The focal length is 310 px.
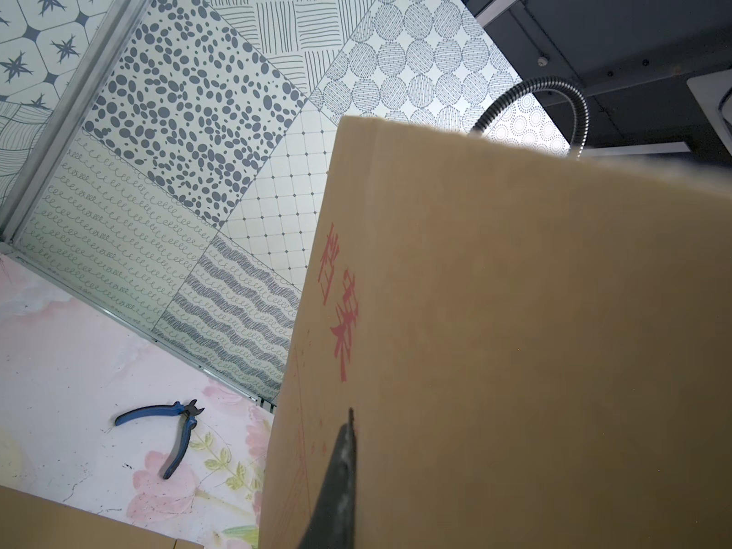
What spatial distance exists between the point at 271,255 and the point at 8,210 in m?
0.523

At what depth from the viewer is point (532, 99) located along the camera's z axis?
2.303 feet

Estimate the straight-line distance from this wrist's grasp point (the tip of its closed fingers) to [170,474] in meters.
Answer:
0.562

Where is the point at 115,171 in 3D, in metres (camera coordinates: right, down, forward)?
(-0.534, -0.205, 0.635)

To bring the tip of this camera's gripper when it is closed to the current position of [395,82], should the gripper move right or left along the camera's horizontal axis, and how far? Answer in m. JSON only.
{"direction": "right", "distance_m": 0.065}

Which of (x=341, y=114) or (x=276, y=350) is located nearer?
(x=341, y=114)

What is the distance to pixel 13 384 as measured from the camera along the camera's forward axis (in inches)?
17.25

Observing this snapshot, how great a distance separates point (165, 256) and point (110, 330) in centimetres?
17.7

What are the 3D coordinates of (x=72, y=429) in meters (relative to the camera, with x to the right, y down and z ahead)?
(-0.435, 0.215, 0.450)

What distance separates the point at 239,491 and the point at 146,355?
1.046 feet

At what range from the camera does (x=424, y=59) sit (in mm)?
644

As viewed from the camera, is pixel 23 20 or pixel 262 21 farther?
pixel 262 21

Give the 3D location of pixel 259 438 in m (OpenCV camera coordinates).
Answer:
(-0.236, 0.337, 0.679)

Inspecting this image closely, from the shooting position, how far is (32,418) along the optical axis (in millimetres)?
426

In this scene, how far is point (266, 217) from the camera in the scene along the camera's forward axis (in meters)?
0.703

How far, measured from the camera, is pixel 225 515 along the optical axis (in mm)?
513

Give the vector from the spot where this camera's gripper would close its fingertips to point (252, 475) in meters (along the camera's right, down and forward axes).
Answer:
(-0.219, 0.317, 0.507)

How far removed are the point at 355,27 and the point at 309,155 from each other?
25.1 centimetres

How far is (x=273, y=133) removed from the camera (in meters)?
0.651

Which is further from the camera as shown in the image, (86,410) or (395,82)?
(395,82)

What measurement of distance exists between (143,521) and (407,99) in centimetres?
82.4

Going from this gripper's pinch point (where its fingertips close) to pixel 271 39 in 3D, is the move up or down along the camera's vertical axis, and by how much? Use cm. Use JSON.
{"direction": "up", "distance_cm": 48.9}

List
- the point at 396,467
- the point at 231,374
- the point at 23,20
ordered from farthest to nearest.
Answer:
1. the point at 231,374
2. the point at 23,20
3. the point at 396,467

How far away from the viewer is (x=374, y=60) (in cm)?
63.3

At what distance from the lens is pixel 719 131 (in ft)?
6.005

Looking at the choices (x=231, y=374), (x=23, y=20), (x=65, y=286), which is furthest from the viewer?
(x=231, y=374)

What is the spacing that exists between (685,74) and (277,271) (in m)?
2.663
